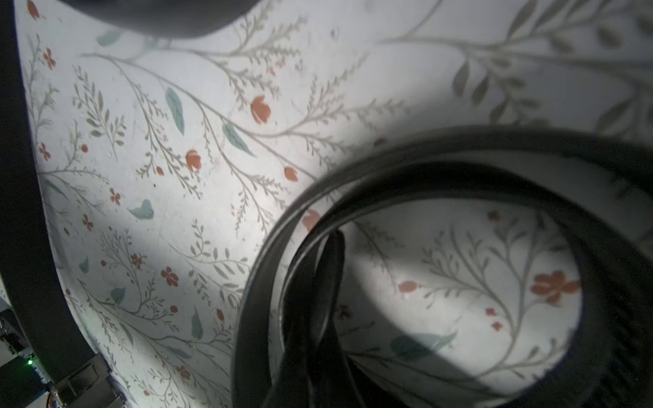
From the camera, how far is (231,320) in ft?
0.522

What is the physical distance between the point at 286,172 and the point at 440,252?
0.077m

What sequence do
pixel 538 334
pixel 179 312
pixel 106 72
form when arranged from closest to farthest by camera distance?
pixel 538 334, pixel 106 72, pixel 179 312

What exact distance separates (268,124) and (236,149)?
23 millimetres

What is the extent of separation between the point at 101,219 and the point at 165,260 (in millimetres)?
71

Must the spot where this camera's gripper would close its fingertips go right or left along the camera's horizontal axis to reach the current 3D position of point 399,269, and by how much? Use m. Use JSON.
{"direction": "right", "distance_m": 0.037}

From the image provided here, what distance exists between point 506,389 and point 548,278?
5.4 centimetres

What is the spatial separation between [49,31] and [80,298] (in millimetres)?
235

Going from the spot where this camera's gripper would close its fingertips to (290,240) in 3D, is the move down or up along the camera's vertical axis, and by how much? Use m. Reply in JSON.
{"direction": "up", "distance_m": 0.032}

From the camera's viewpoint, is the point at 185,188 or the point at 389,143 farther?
the point at 185,188

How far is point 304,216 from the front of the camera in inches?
4.37

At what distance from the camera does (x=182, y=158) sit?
0.443 feet

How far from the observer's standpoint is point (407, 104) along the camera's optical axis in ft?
0.283

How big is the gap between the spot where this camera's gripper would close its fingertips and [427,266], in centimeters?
5.4

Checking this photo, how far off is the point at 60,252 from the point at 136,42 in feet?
0.754

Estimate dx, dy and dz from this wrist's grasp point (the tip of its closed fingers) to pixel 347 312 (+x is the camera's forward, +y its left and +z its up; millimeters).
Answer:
(27, -15, -6)

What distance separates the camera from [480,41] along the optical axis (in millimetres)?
74

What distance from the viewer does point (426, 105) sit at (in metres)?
0.084

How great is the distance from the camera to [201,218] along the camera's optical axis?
142mm

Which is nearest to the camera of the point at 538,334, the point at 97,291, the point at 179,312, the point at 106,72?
the point at 538,334

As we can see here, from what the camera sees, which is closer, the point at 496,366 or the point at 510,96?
the point at 510,96

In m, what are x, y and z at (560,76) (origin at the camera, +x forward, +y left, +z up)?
(0.070, -0.074, 0.035)

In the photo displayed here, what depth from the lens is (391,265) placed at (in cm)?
10.6

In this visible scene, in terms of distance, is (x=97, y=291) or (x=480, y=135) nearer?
(x=480, y=135)

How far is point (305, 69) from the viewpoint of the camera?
0.316ft

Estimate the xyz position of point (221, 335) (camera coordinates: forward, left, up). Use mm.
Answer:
(168, 70, -92)

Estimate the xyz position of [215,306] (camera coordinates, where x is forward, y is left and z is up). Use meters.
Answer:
(0.161, 0.071, -0.070)
